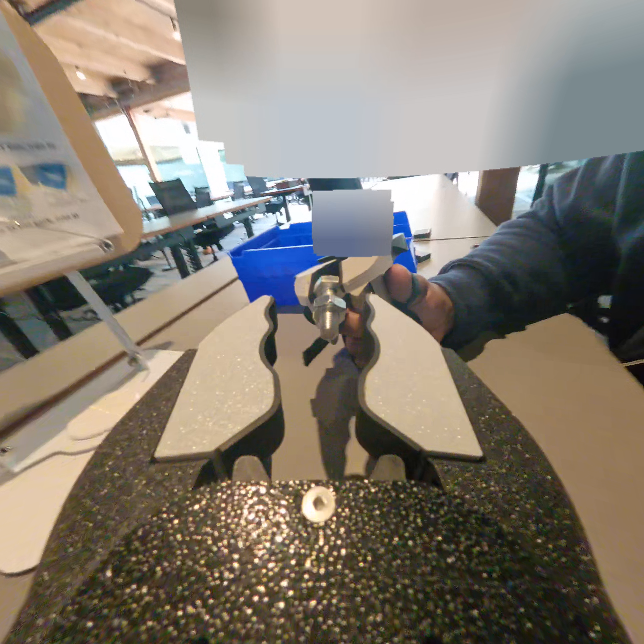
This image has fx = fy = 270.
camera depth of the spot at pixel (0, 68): 23.6 cm
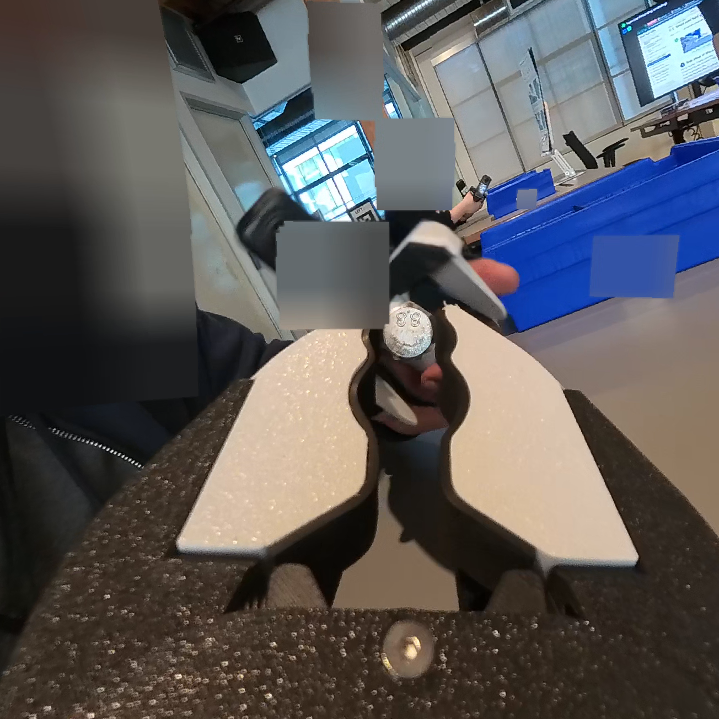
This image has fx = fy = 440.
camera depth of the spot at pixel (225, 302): 304.8 cm
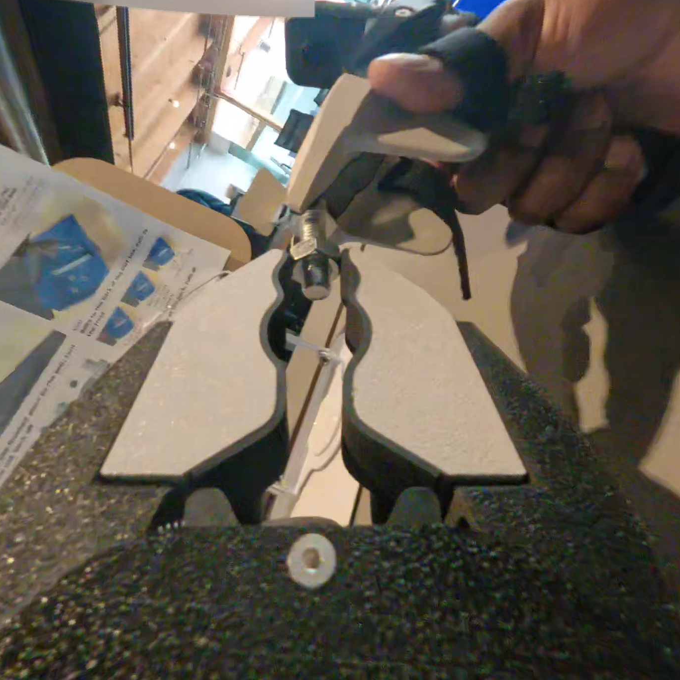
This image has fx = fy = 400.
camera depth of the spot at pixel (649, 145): 17.3 cm
